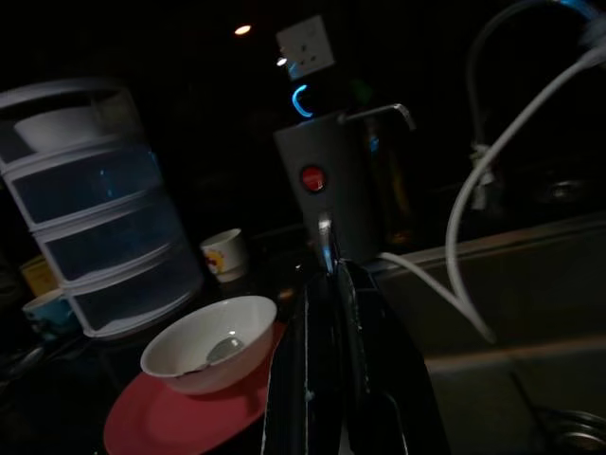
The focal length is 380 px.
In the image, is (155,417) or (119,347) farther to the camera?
(119,347)

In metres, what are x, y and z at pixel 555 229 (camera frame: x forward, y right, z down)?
(0.527, 0.351, 0.014)

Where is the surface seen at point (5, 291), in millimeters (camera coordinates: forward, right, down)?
(861, -673, 162)

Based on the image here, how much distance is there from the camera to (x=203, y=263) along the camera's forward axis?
77.0cm

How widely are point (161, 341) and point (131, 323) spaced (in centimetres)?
23.8

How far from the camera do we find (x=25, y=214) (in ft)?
2.02

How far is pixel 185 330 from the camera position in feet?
1.56

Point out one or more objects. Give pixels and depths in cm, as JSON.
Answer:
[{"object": "small white cup", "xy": [226, 253], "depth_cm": 72.9}]

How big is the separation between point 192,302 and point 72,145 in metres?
0.33

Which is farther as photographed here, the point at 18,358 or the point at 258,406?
the point at 18,358

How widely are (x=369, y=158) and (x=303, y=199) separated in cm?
12.8

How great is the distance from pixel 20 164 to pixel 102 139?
0.395 feet

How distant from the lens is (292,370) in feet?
0.23

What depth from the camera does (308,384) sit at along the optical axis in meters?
0.07

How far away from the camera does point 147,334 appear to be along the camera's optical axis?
2.103 ft

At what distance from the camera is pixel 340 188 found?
587 millimetres

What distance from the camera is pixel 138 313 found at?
67.5cm

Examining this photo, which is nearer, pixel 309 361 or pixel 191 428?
pixel 309 361
